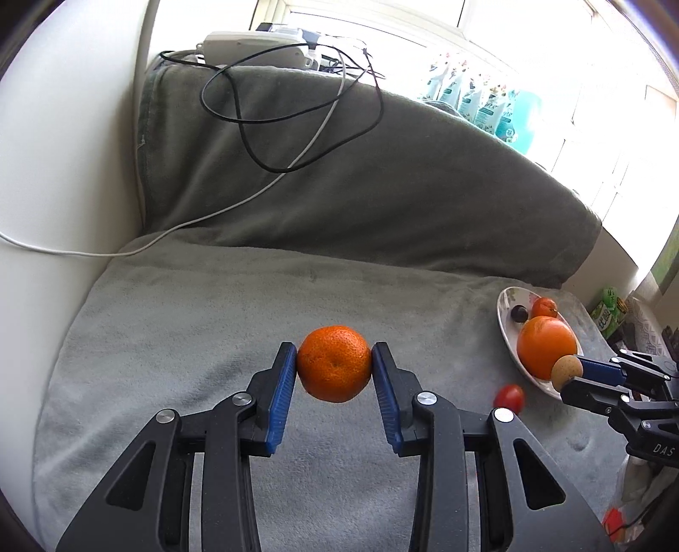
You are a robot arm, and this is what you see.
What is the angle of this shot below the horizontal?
40 deg.
